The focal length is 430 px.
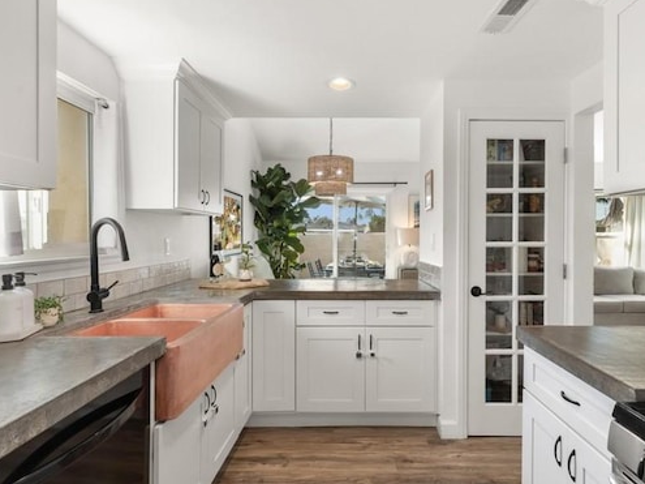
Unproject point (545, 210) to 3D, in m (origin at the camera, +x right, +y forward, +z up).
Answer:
(1.47, 2.74, 0.21)

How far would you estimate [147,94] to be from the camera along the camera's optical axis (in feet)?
8.52

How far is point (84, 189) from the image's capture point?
2362mm

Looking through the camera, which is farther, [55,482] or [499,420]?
[499,420]

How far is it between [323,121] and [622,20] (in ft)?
14.9

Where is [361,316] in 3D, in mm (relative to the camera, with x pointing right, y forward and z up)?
(269, 2874, -500)

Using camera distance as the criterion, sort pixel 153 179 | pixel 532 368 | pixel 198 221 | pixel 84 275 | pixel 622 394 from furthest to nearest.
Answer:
1. pixel 198 221
2. pixel 153 179
3. pixel 84 275
4. pixel 532 368
5. pixel 622 394

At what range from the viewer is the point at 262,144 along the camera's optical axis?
626 cm

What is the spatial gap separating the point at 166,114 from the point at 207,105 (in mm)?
546

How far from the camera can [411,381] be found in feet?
9.37

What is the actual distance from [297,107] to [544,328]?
2.42 meters

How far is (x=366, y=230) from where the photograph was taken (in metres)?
6.91

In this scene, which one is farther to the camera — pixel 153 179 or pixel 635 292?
pixel 635 292

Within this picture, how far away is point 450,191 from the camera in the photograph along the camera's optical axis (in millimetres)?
2767

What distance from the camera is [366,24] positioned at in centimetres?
201

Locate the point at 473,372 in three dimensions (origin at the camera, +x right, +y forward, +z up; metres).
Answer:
(1.00, 2.77, -0.86)

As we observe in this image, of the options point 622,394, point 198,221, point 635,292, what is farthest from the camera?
point 635,292

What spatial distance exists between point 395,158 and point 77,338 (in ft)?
18.8

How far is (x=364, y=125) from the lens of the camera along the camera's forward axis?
5.90 meters

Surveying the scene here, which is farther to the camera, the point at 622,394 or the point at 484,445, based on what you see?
the point at 484,445

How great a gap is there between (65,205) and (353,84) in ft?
5.94

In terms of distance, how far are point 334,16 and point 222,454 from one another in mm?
2206

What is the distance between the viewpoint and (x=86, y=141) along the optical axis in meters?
2.42
